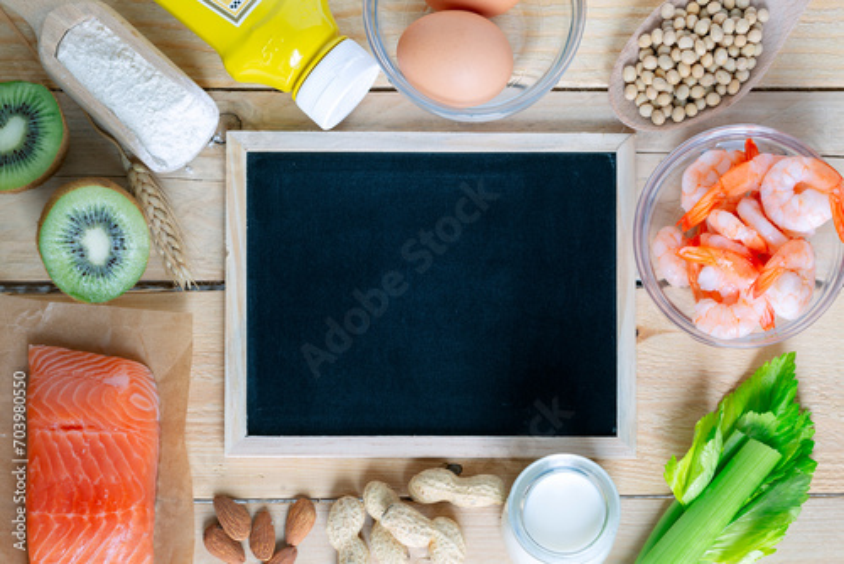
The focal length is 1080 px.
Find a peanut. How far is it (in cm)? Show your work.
Location: (456, 488)
Opposite edges: (409, 485), (505, 492)
Apparent size = √((505 − 409)² + (492 − 485)²) = 96 px
True size ≈ 4.6 cm
Depth = focal length × true size ÷ apparent size = 1080 × 4.6 ÷ 96 = 51.8 cm
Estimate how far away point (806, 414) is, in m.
0.518
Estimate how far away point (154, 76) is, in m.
0.495
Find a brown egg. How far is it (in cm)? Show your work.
Location: (456, 58)
Opposite edges: (399, 44), (512, 71)
Apparent size = √((512 − 399)² + (71 − 44)²) = 116 px
True size ≈ 5.1 cm
Depth = focal length × true size ÷ apparent size = 1080 × 5.1 ÷ 116 = 47.5 cm
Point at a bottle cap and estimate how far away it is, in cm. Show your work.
Location: (336, 83)
Opposite edges: (309, 117), (363, 49)
Apparent size = √((363 − 309)² + (117 − 49)²) = 87 px
True size ≈ 4.0 cm
Depth = focal length × true size ÷ apparent size = 1080 × 4.0 ÷ 87 = 49.7 cm
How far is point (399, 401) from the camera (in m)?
0.525
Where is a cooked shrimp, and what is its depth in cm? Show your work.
Location: (731, 188)
Opposite edges: (681, 225), (780, 156)
Apparent size = √((780 − 681)² + (225 − 156)²) = 121 px
True size ≈ 5.4 cm
Depth = focal length × true size ÷ apparent size = 1080 × 5.4 ÷ 121 = 48.2 cm
